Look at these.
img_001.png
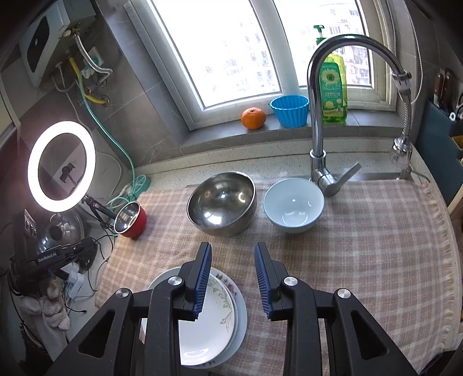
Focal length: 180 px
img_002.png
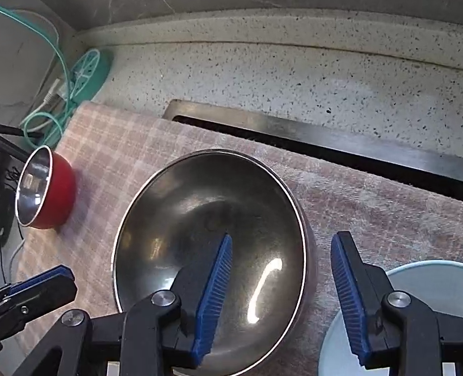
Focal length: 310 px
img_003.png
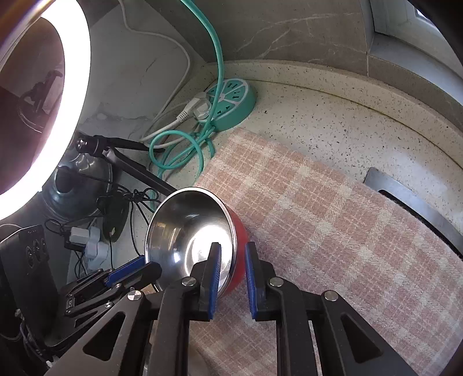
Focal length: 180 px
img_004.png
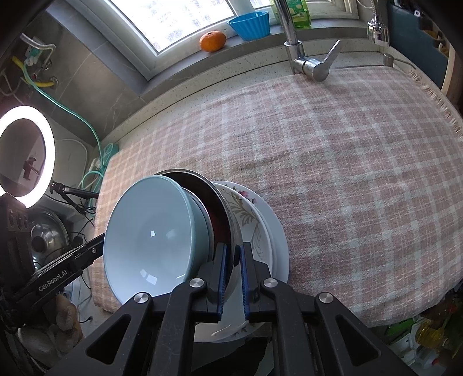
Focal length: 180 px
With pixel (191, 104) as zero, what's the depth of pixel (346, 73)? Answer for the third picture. -0.097 metres
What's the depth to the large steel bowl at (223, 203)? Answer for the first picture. 0.392 metres
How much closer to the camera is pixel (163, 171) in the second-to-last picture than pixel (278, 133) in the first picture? 0.147 metres
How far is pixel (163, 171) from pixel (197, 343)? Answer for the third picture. 0.303 metres
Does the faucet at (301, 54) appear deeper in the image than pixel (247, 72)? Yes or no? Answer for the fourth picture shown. No
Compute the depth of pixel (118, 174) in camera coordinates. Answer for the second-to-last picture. 0.446 metres
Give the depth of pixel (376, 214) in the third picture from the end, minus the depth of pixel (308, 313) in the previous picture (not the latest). 0.140 metres
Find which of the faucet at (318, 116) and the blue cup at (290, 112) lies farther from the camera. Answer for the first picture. The blue cup
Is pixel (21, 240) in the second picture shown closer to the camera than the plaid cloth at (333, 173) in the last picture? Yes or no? No
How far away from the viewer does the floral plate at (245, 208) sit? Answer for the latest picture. 0.180 metres
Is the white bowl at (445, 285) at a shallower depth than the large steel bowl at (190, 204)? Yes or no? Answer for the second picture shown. Yes
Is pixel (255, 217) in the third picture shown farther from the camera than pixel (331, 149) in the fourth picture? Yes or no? No
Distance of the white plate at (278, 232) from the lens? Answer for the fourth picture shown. 0.173 metres
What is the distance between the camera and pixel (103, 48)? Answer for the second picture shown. 0.563 metres
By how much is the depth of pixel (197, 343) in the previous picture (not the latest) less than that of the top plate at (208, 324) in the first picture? 0.088 metres
